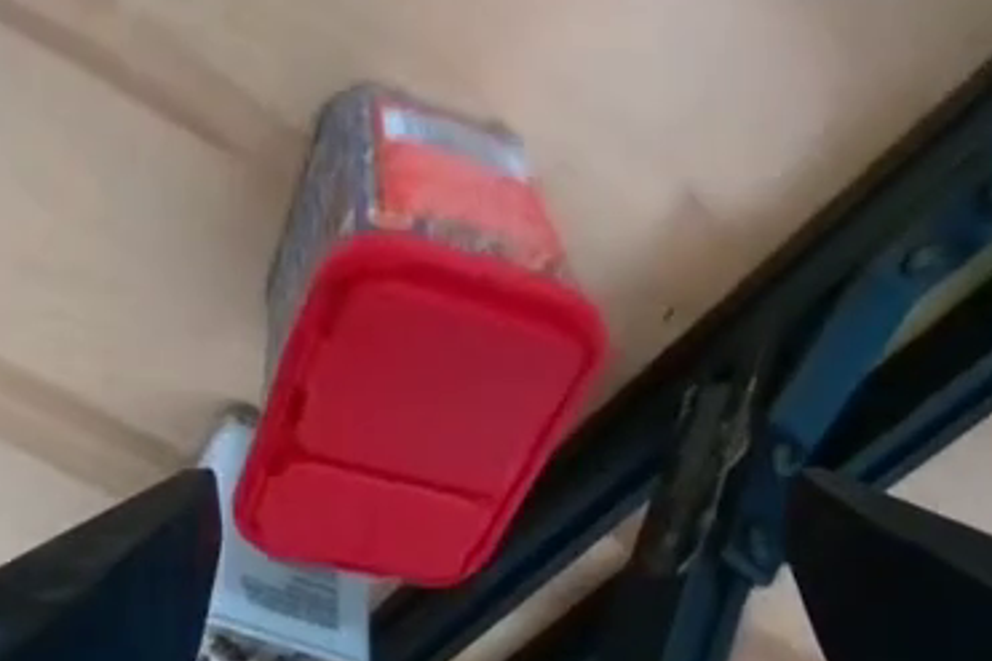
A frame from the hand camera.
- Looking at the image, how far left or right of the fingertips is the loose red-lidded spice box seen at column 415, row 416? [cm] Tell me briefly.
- 1.4 centimetres to the left, approximately.
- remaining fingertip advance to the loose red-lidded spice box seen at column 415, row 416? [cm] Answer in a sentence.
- The loose red-lidded spice box seen at column 415, row 416 is 3.8 centimetres ahead.
